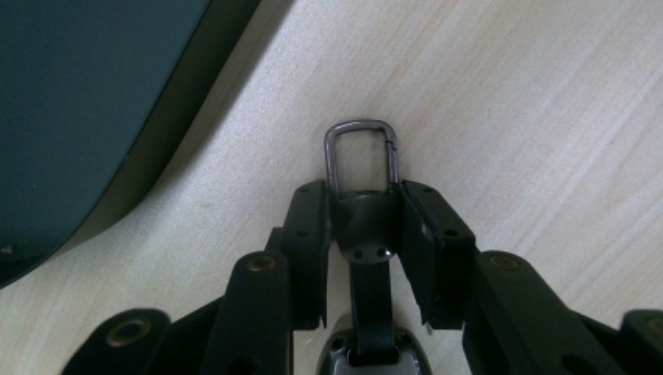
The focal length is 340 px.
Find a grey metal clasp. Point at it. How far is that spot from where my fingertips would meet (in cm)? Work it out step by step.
Where the fingertips would meet: at (360, 210), depth ~ 11.4 cm
Grey metal clasp: at (361, 149), depth ~ 10.5 cm
Forward = object depth - fingertip depth = 10.5 - 11.4 = -0.9 cm
Right of the fingertips ~ 0.0 cm
Down from the fingertips ~ -1.9 cm
Total distance = sqrt(forward**2 + right**2 + down**2) = sqrt((-0.9)**2 + 0.0**2 + (-1.9)**2) = 2.1 cm
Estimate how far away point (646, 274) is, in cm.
11.6
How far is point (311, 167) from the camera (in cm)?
10.6
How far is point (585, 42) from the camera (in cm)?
9.9
